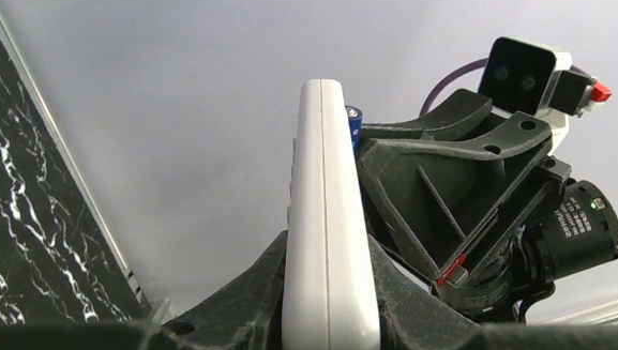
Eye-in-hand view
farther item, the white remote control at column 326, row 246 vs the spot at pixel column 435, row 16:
spot at pixel column 435, row 16
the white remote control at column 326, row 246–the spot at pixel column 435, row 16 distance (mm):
663
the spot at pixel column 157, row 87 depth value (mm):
723
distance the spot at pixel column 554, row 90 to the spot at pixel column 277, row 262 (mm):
220
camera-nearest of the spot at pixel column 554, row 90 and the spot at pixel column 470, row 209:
spot at pixel column 470, row 209
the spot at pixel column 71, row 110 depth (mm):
736
